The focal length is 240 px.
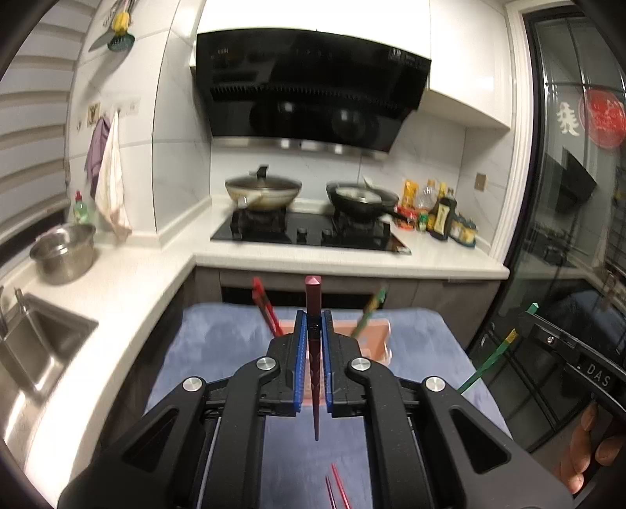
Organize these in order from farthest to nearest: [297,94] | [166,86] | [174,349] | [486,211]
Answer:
[486,211]
[297,94]
[166,86]
[174,349]

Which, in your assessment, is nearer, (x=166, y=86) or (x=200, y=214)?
(x=166, y=86)

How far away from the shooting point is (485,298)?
3.036ft

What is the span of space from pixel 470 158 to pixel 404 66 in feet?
2.520

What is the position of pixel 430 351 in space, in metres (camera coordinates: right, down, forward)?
(0.286, 0.236, 0.503)

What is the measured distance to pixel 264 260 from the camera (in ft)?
2.400

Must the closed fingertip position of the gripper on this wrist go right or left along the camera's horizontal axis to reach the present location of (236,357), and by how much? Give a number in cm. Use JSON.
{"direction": "left", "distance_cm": 15.8}

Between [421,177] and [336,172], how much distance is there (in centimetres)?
50.5

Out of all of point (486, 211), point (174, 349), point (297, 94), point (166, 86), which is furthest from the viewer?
point (486, 211)

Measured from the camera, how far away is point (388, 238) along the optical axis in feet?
3.253

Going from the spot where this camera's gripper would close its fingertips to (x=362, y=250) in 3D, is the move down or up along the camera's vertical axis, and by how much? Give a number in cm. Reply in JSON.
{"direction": "up", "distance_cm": 4.9}

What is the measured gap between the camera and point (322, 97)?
0.850 meters

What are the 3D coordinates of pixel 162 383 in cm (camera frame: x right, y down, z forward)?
(-28.8, 24.5, 34.3)

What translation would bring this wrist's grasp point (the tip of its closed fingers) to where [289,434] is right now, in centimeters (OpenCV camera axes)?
(-3.9, 25.7, 18.0)

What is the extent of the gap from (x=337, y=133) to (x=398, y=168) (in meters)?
0.425

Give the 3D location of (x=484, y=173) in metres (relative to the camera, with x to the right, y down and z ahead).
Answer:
(0.932, -0.438, 1.015)

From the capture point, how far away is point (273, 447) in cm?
28.2

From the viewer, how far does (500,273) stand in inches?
33.66

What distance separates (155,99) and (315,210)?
933 millimetres

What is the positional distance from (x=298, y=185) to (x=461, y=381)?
0.890 m

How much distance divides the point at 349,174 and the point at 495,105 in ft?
2.831

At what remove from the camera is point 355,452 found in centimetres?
28.4

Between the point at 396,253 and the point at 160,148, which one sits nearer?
the point at 160,148

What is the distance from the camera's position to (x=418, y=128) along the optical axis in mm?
1127

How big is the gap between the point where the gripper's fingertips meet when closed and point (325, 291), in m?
0.691

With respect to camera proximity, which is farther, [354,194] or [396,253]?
[354,194]

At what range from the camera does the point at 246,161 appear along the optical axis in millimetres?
1148
